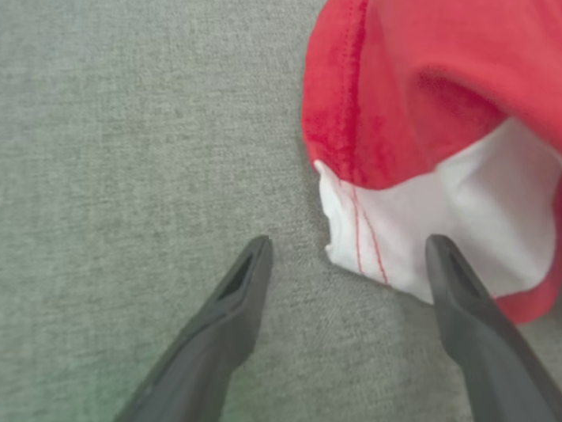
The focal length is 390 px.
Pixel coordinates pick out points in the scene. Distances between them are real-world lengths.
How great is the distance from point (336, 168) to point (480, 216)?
4.3cm

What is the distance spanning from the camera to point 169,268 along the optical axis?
3.99 inches

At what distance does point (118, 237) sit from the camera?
4.14 inches

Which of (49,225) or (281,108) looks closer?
(49,225)

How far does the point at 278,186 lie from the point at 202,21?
3.04 inches

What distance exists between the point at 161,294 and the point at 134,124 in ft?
0.177

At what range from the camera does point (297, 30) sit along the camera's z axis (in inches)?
5.99

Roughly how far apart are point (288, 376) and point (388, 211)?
0.049m

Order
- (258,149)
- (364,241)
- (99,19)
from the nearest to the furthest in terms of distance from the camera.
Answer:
(364,241) → (258,149) → (99,19)

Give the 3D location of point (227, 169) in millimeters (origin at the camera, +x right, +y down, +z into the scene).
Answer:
(-15, -12, 117)

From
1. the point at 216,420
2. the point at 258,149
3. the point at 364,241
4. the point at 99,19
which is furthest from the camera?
the point at 99,19

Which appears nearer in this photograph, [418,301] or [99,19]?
[418,301]

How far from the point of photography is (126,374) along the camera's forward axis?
0.294 ft

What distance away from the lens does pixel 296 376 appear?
9.0 cm

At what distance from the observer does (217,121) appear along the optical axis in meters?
0.126

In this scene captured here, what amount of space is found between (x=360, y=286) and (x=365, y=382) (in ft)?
0.082

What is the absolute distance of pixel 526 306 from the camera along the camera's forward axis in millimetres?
87

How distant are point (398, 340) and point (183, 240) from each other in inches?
2.46

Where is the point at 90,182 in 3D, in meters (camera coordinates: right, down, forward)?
(-0.051, -0.007, 0.113)

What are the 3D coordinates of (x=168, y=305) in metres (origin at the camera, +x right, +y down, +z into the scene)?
(-0.027, 0.023, 0.097)

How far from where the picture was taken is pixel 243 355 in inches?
3.35

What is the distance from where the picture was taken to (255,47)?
14.5 cm
